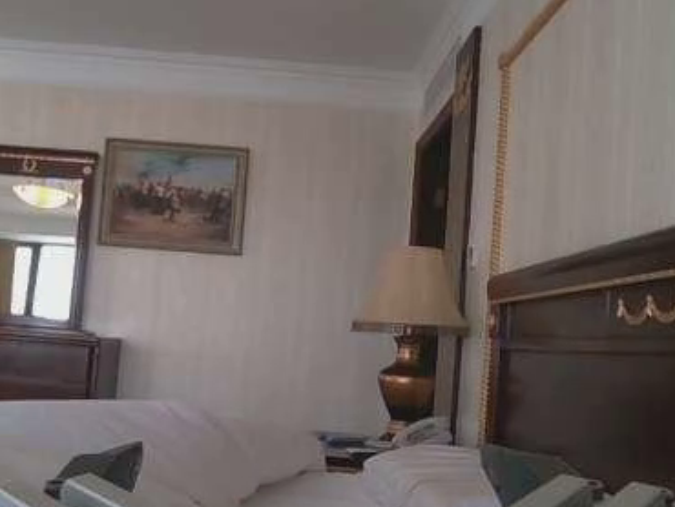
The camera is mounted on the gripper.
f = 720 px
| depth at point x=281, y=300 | 396 cm |
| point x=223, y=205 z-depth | 399 cm |
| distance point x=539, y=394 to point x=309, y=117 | 259 cm |
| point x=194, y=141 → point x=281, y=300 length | 102 cm |
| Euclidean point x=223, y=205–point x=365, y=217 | 80 cm |
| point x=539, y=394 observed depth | 187 cm |
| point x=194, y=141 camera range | 402 cm |
